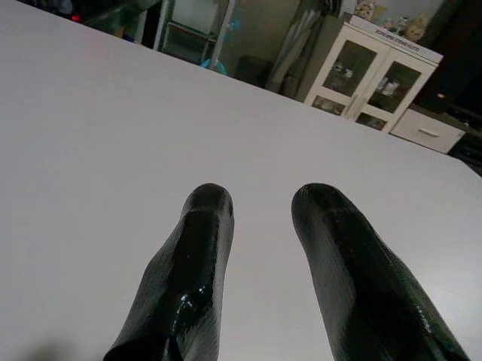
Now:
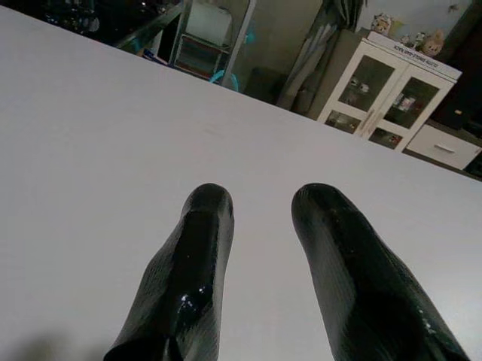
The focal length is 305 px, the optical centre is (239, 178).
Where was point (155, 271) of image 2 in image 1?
on the gripper
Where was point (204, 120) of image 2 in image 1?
[158, 88]
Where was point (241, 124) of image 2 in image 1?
[197, 93]
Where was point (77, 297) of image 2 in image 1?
out of view
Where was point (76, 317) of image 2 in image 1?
out of view
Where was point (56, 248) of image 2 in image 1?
out of view
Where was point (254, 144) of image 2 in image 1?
[206, 109]
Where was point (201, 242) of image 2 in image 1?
on the gripper
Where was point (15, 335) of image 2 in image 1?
out of view
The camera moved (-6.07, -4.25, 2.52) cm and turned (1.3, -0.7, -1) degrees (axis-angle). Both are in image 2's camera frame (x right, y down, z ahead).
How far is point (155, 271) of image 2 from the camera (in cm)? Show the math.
Same point in image 1: it moves with the camera, so can't triangulate
Depth ≈ 6.4 cm
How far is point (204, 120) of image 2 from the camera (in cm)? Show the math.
Same point in image 1: (158, 88)
Lens distortion: small
Without the rotation = (158, 88) rotated by (-1.3, 0.7, 1) degrees = (164, 94)
Shift in x = 164 − 204 = -40 px
Pixels from centre = 164 − 239 = -75 px
Depth = (focal length × move right − pixels from centre × move ahead) ÷ shift = (305 × (-6.07) − (-75) × 2.52) ÷ (-40) = (-1851.35 − (-189)) ÷ (-40) = -1662.35 ÷ (-40) = 41.6 cm
